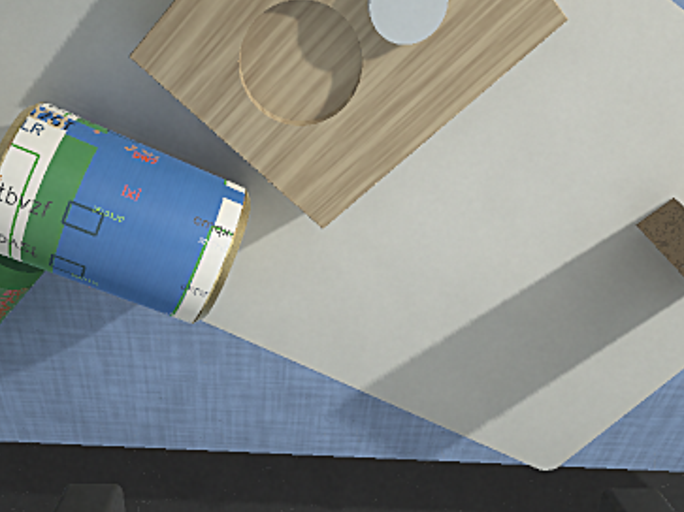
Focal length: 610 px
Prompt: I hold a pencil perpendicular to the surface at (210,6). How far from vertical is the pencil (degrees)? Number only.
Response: 0

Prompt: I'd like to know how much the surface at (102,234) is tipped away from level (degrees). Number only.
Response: 17

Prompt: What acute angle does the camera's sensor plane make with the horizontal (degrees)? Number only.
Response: 32

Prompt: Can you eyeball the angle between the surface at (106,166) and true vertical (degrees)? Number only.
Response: 27

